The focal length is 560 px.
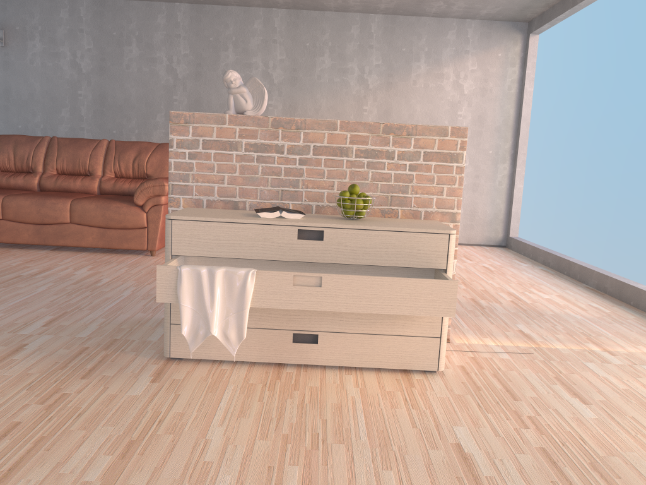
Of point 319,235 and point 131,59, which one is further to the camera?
point 131,59

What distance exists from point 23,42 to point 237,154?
4.80m

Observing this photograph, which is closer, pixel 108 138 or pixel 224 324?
pixel 224 324

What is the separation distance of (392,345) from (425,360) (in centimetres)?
15

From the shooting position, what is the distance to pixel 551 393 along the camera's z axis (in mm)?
2211

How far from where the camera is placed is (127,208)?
4.60 metres

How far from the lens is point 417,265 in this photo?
227cm

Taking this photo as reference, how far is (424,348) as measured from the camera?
2.32 m

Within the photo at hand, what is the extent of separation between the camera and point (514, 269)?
197 inches

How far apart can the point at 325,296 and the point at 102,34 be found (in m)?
5.29

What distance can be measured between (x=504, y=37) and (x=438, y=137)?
13.5 feet

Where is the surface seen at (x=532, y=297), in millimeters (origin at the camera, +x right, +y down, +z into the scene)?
(1469, 382, 3919)

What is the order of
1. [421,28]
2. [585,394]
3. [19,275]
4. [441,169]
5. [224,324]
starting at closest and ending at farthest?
[224,324], [585,394], [441,169], [19,275], [421,28]

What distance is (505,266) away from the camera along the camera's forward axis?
511 centimetres

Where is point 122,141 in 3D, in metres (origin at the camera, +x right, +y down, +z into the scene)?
(-1.93, -0.97, 5.38)

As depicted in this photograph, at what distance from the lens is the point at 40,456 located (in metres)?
1.57

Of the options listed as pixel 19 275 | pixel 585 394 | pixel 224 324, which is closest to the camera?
pixel 224 324

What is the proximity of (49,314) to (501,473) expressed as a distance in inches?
92.1

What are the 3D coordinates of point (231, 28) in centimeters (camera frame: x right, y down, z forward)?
(-100, -233, 608)

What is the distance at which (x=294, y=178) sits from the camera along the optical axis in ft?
8.78

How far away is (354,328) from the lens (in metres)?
2.31

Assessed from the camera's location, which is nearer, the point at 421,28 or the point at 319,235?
the point at 319,235

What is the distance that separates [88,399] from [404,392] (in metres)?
1.15
